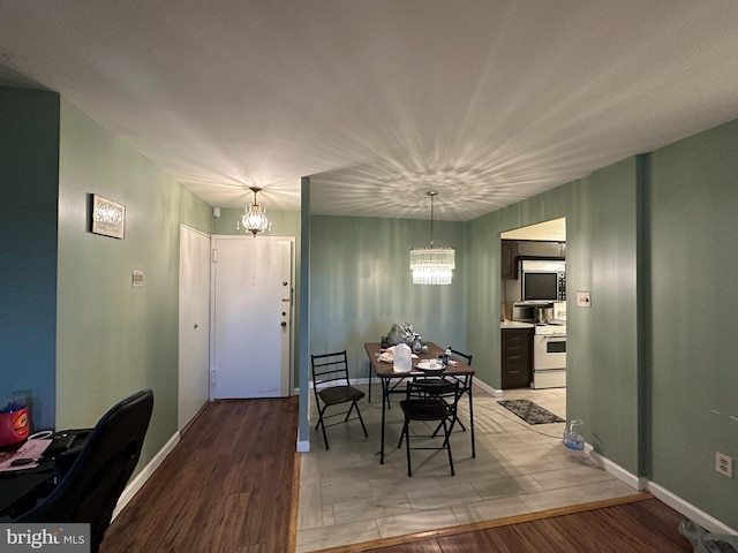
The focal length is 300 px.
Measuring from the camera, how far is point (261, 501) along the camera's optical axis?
207cm

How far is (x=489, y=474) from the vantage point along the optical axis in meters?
2.34

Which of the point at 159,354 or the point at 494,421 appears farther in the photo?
the point at 494,421

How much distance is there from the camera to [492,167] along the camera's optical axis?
2467 mm

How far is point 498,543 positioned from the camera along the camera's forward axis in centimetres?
173

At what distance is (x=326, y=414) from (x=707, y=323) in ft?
10.7

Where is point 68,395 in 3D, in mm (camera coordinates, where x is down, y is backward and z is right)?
(617, -1576, -1554)

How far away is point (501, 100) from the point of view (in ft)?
5.02

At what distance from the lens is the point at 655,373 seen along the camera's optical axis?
2137mm

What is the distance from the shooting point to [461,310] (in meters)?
4.70

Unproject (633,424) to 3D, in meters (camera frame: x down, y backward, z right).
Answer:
(1.08, -2.22, 1.93)

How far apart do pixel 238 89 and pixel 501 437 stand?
3.41 m

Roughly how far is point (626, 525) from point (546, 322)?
10.1 feet

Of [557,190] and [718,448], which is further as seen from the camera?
[557,190]

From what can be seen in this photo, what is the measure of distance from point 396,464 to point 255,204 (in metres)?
2.66

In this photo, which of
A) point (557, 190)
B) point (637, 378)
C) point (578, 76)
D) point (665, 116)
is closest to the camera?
point (578, 76)

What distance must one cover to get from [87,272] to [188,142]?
1.00 meters

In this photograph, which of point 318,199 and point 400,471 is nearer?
point 400,471

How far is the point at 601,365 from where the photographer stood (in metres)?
2.51

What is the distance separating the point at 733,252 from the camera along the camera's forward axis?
1725 millimetres

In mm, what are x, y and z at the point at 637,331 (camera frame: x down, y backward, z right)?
(396, -2203, 1939)

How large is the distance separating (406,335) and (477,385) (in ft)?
5.73

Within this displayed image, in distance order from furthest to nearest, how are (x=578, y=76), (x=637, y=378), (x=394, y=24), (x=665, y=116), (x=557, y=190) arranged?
(x=557, y=190) → (x=637, y=378) → (x=665, y=116) → (x=578, y=76) → (x=394, y=24)
